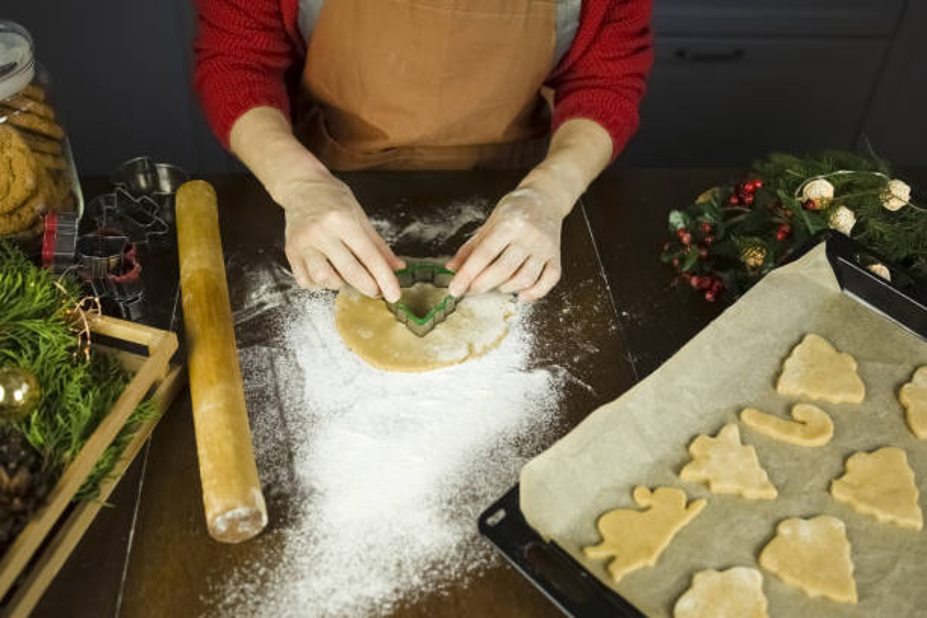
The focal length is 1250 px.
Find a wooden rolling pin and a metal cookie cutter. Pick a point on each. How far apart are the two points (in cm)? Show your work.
Wooden rolling pin: pixel (217, 371), depth ≈ 115.7 cm
Metal cookie cutter: pixel (436, 309), depth ≈ 126.2 cm
Offset in the image plane ≈ 20.9 cm
Depth offset = 126.2 − 115.7 = 10.5 cm
Total distance = √(offset in the image plane² + depth offset²) = √(20.9² + 10.5²) = 23.4 cm
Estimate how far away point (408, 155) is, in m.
1.493
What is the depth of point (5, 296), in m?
1.139
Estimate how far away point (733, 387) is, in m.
1.165
